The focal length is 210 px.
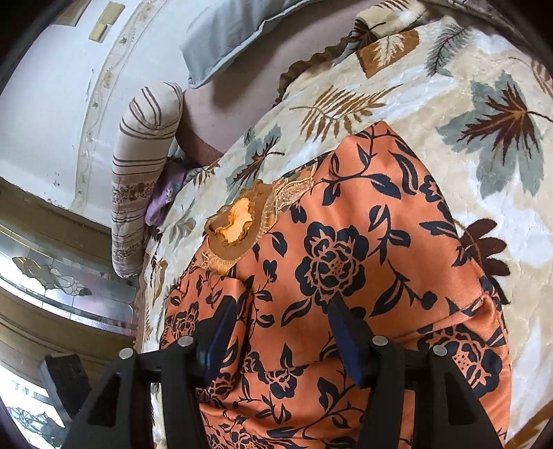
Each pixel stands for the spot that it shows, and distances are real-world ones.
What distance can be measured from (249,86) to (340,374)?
498 millimetres

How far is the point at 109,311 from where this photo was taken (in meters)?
0.81

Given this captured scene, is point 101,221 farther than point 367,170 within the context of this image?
Yes

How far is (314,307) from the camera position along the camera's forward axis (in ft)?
0.57

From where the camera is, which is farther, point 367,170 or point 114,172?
point 114,172

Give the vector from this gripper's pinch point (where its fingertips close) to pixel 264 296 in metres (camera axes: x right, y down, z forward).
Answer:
(-0.018, 0.021, 0.091)

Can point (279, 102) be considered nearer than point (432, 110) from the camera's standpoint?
No

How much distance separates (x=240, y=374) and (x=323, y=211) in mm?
205

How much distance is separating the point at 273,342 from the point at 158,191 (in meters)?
0.53

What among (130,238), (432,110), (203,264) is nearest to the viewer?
(432,110)

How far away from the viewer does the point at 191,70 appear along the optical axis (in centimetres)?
28.1

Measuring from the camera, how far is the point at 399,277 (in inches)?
5.12

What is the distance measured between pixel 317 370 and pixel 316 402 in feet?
0.10

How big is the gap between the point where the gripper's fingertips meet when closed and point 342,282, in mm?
61

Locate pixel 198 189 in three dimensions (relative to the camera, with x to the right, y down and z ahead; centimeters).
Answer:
(-20.7, -13.6, 49.9)

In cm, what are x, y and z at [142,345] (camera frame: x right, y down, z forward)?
(-44.7, 33.6, 52.5)

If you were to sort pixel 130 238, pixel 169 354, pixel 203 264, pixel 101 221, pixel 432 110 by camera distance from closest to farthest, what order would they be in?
pixel 169 354
pixel 432 110
pixel 203 264
pixel 130 238
pixel 101 221

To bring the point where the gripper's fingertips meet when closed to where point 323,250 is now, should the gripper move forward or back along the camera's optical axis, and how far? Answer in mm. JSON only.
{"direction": "forward", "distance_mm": 54}

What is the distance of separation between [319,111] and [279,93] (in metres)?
0.16

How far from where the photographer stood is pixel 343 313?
9.4 centimetres

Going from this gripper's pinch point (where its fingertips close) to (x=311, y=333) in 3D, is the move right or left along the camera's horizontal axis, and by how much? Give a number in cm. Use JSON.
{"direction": "right", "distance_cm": 2.5}

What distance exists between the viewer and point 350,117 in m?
0.22

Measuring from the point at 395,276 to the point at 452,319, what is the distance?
5.3cm

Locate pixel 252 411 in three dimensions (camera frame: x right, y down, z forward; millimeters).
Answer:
(-30, 183, 175)

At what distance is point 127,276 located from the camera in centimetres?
75.4

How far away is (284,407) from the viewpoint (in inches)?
6.19

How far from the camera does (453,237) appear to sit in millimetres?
105
